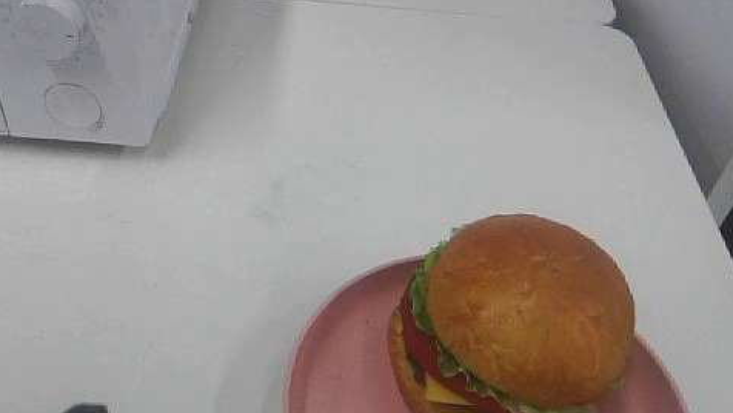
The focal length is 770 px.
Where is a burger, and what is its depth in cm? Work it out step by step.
Position in the image: (515, 318)
Edges: (429, 252), (587, 410)
Span in pixels = √((587 - 429)² + (410 - 252)²) = 223 px
True span ≈ 10.1 cm
Distance from the camera = focal length · true span / span in pixels = 770 · 10.1 / 223 = 34.9 cm
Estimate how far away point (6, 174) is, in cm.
50.4
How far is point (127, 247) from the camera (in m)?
0.465
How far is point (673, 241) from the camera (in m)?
0.496
